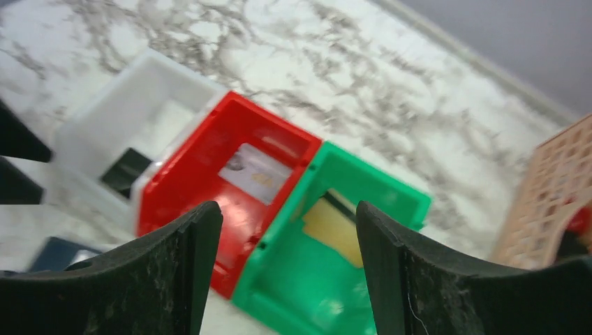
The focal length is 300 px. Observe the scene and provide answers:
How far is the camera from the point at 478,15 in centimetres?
44.8

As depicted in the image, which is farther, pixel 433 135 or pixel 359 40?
pixel 359 40

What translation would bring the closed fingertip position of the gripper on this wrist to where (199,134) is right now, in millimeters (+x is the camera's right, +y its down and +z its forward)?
(-96, -55, 162)

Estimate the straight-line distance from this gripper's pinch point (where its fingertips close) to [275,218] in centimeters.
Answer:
13.1

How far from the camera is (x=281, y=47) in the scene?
1.542 ft

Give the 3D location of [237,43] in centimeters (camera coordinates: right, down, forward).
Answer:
(-9.4, -19.6, 47.1)

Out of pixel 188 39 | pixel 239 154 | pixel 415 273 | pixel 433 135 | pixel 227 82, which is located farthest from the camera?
pixel 188 39

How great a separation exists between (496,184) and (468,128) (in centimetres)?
8.5

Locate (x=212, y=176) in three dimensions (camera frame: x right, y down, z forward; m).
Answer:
(-0.104, 0.009, 0.368)

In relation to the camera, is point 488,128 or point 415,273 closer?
point 415,273

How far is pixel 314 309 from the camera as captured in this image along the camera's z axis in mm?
314

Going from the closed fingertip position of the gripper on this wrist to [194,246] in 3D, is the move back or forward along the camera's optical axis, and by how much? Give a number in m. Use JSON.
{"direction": "back", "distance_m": 0.040}

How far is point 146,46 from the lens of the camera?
0.464 metres

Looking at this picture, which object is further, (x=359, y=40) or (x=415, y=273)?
(x=359, y=40)

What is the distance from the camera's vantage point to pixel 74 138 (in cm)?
33.7

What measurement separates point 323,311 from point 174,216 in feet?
0.624

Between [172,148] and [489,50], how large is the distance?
1.601ft

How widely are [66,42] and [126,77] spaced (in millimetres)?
208

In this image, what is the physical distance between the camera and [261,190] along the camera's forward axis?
36.6 cm

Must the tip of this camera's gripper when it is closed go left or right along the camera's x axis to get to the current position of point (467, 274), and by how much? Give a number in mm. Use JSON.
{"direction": "right", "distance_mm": 38}

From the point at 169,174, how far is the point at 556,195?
0.391m

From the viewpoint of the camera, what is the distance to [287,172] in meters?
0.378

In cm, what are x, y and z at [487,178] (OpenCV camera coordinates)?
(24.4, 1.2, 38.6)

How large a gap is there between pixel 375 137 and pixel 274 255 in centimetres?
20.2

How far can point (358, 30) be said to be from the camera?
490 mm

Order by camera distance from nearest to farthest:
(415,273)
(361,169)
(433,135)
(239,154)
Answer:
1. (415,273)
2. (361,169)
3. (239,154)
4. (433,135)

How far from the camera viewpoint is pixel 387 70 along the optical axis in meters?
0.457
